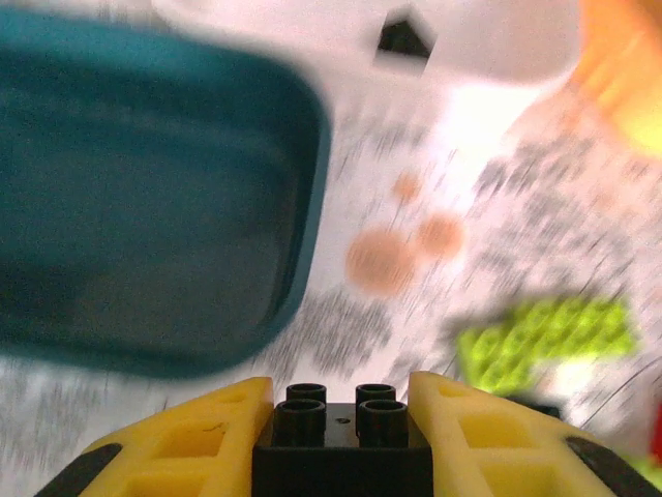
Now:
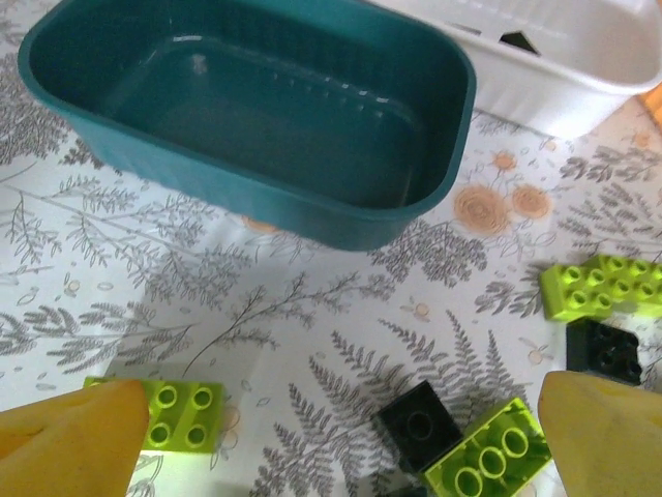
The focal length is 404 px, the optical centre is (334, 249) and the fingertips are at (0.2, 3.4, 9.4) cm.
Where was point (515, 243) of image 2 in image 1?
[425, 297]
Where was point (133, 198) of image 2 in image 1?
out of view
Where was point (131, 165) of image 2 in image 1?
out of view
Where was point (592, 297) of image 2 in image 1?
[512, 367]
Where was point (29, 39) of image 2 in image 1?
out of view
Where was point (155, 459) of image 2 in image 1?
out of view
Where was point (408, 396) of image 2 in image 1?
out of view
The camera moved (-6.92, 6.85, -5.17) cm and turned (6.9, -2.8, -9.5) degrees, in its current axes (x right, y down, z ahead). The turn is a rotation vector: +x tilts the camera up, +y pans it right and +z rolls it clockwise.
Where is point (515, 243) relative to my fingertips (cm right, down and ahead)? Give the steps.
Match in image 1: (425, 297)
Lens distortion: small
Corrected for the turn = (425, 297) rotated by (-6.9, 2.8, 9.5) degrees = (435, 365)
Disparity in y = 365 - 243 = 122 px
Pixels from centre = 365 - 249 = 116 px
Depth = (focal length · move down - pixels from centre · move ahead) / disparity = (404 · 6.85 - 116 · (-5.17)) / 122 = (2767.4 - (-599.72)) / 122 = 3367.12 / 122 = 27.6 cm
Right of the camera = (x - centre x) · depth / focal length = (515 - 334) · 27.6 / 404 = 12.4 cm
Down from the camera = (y - centre y) · depth / focal length = (243 - 249) · 27.6 / 404 = -0.4 cm
Offset = (right, down, depth) - fingertips = (12.4, -0.4, 27.6) - (0.2, 3.4, 9.4) = (12.2, -3.8, 18.2) cm
Would the fingertips close on that exact spot? no
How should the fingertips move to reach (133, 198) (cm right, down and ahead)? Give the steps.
Match in image 1: out of view, so can't triangulate
Estimated depth ≈ 25.3 cm
Right of the camera = (x - centre x) · depth / focal length = (133 - 334) · 25.3 / 404 = -12.6 cm
Down from the camera = (y - centre y) · depth / focal length = (198 - 249) · 25.3 / 404 = -3.2 cm
Offset = (right, down, depth) - fingertips = (-12.6, -3.2, 25.3) - (0.2, 3.4, 9.4) = (-12.8, -6.6, 15.9) cm
Would the fingertips close on that exact spot? no
